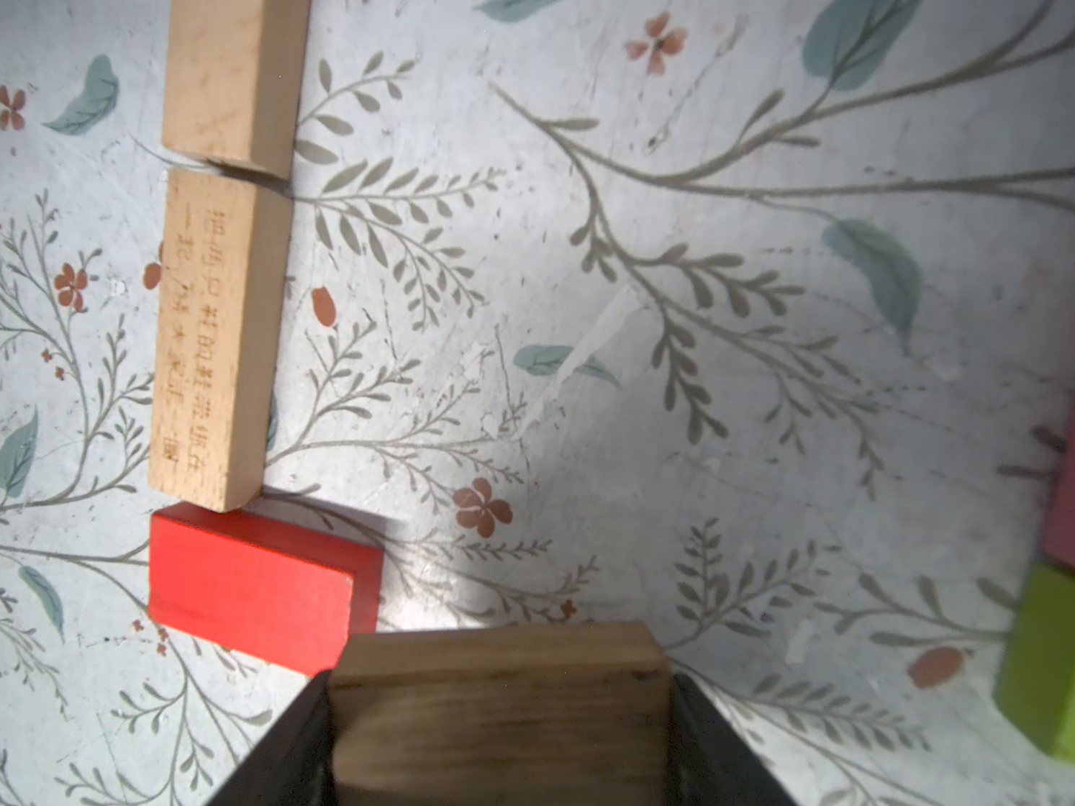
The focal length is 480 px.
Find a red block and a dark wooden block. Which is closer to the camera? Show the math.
Red block: pixel (257, 580), depth ≈ 12.2 cm
Dark wooden block: pixel (502, 747), depth ≈ 7.7 cm
Depths: 7.7 < 12.2
Closer: dark wooden block
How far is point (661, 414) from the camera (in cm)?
10.9
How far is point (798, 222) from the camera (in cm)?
9.9
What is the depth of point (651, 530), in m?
0.11
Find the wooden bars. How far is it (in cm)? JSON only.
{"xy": [214, 337], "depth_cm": 11.7}
